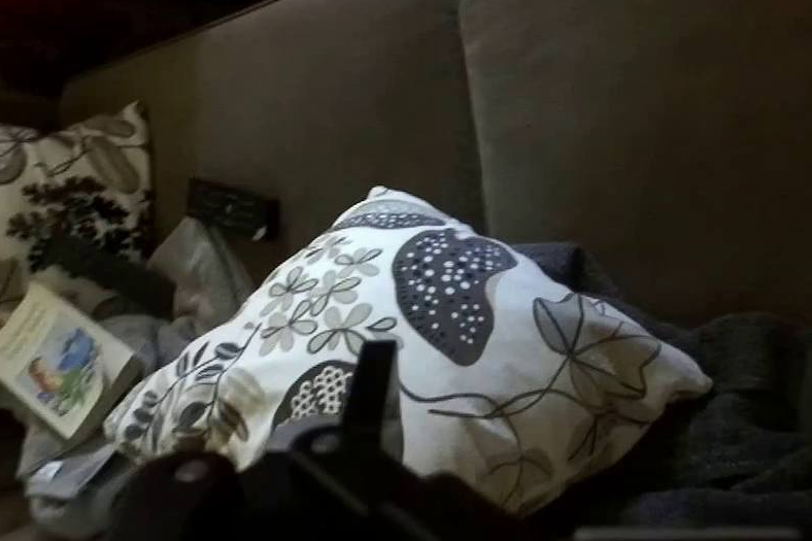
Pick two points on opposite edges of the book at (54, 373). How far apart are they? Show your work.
Actual size ≈ 14.7 cm
Edge pixels: (22, 419), (93, 320)
Size in pixels = √((93 − 22)² + (419 − 320)²) = 122 px
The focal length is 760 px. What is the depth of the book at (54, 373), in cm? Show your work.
Distance = focal length × actual size ÷ size in pixels = 760 × 14.7 ÷ 122 = 91.6 cm
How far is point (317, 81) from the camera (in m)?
0.902
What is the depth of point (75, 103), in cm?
121.5
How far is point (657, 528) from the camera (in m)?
0.550
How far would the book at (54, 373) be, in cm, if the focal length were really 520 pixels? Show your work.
Distance = focal length × actual size ÷ size in pixels = 520 × 14.7 ÷ 122 = 62.7 cm
